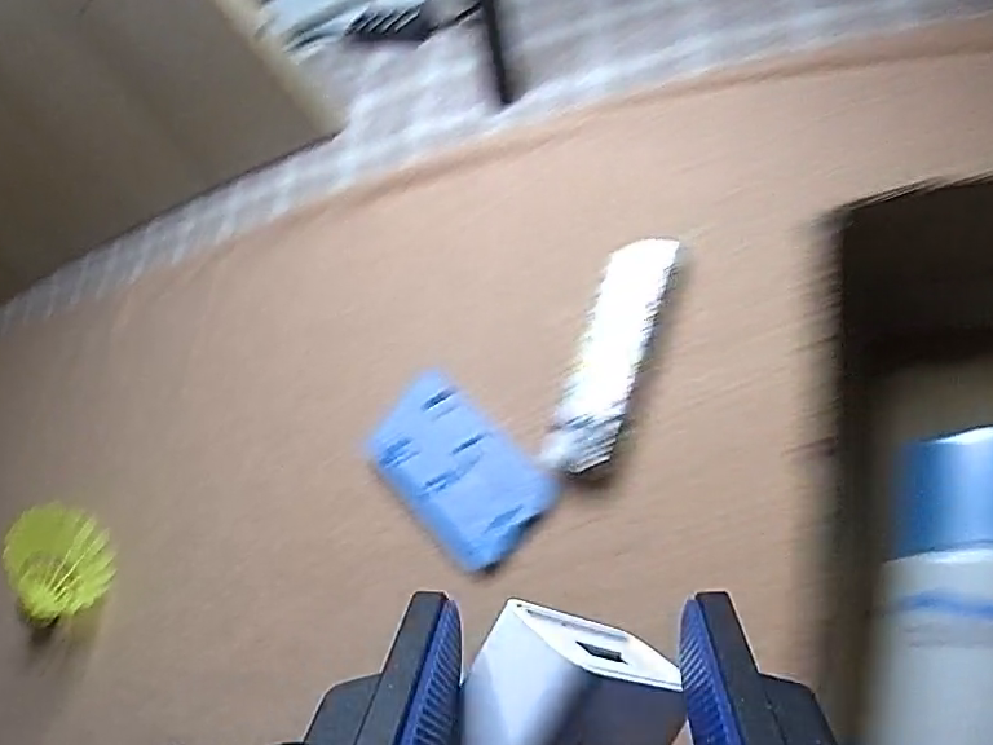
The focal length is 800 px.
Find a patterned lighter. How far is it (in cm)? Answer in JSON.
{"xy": [614, 355], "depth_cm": 25.7}
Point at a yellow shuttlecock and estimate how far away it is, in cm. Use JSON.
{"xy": [58, 561], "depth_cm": 36.5}
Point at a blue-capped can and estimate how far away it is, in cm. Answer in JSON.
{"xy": [976, 587], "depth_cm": 15.6}
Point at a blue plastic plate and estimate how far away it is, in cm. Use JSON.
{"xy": [459, 477], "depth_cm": 27.2}
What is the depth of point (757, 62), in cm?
29.0
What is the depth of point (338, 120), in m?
0.41
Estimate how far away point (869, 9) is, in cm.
28.0
